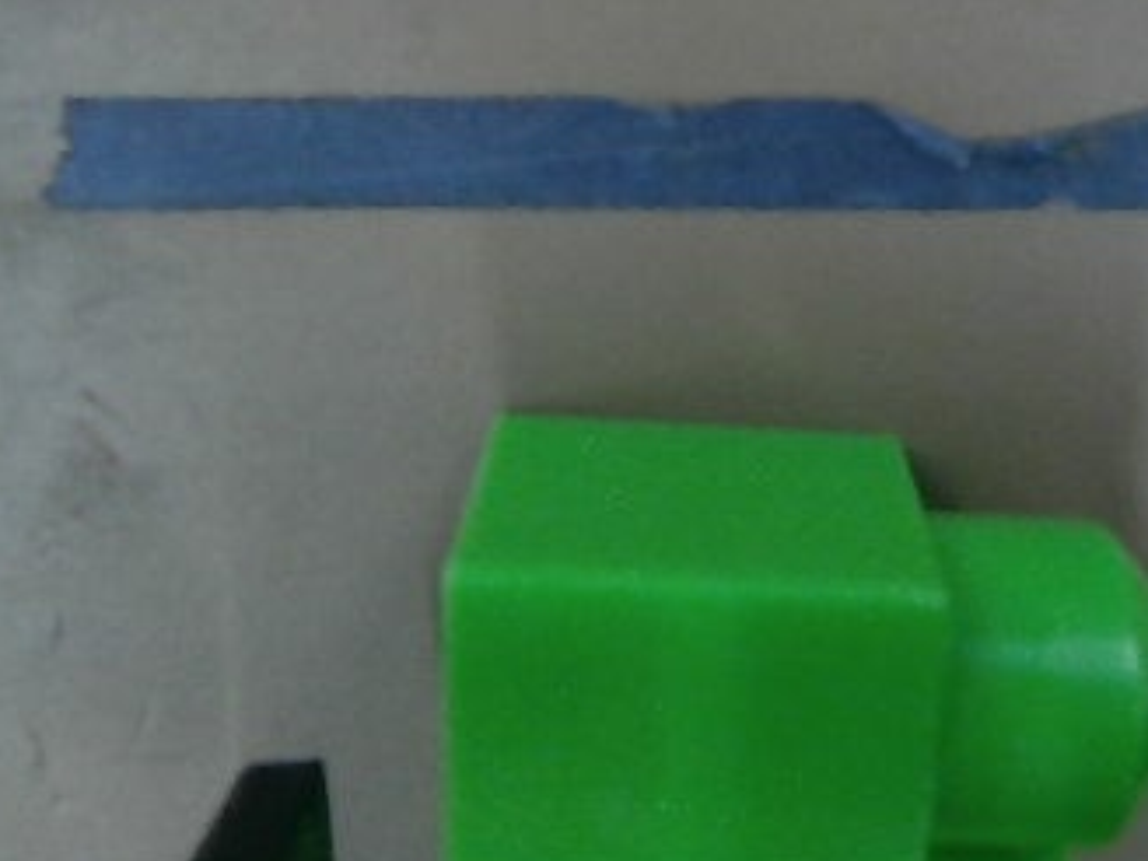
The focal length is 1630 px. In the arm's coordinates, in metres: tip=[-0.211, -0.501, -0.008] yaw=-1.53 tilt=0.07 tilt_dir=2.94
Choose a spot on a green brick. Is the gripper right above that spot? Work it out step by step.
Green brick: pixel (726, 736)
Spot straight below the gripper: (816, 792)
Gap right in the picture ≈ -0.008 m
Gap up in the picture ≈ 0.025 m
Picture right, in the arm's axes = (cos(yaw), sin(yaw)) = (cos(-1.53), sin(-1.53)) = (0.041, -0.999)
Picture up, in the arm's axes = (-sin(yaw), cos(yaw)) = (0.999, 0.041)
Move = gap right × picture right + gap up × picture up = -0.008 × (0.041, -0.999) + 0.025 × (0.999, 0.041) = (0.025, 0.009) m
Goal = tip + move = (-0.211, -0.501) + (0.025, 0.009) = (-0.186, -0.492) m
Length of the move = √(0.025² + 0.009²) = 0.027 m
Lined up (within 0.02 m)? 0.027 ≥ 0.02, so no
